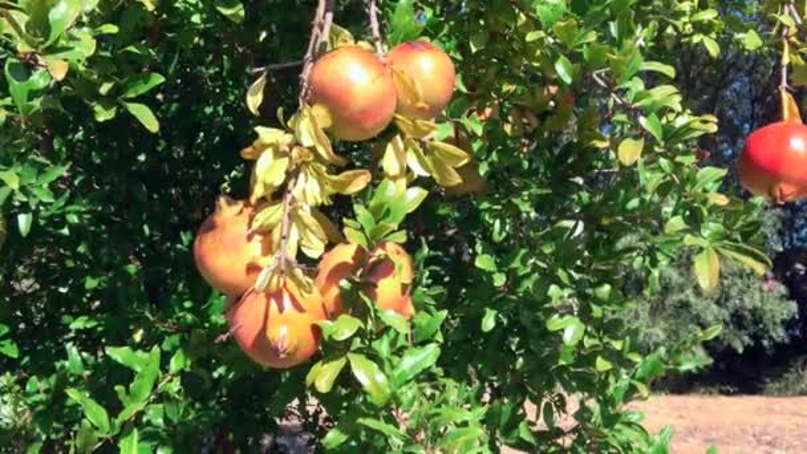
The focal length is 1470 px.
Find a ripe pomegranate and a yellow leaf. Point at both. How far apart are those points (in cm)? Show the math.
Ripe pomegranate: at (278, 325), depth ≈ 128.6 cm
Yellow leaf: at (315, 137), depth ≈ 129.2 cm
Gap in the image plane ≈ 16.8 cm
Depth gap = 129.2 − 128.6 = 0.6 cm
Distance = √(gap in the image plane² + depth gap²) = √(16.8² + 0.6²) = 16.8 cm
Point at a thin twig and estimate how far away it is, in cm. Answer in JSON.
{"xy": [276, 67], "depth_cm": 138.2}
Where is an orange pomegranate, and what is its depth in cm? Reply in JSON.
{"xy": [230, 247], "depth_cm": 131.2}
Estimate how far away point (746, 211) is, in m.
1.564
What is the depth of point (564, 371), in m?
1.863
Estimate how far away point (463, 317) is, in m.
1.897
